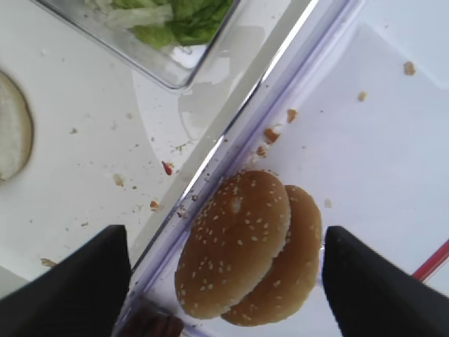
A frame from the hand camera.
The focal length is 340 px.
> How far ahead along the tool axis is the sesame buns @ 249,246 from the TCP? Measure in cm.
about 3.4 centimetres
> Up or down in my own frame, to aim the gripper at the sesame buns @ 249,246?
down
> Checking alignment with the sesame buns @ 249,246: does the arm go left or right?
right
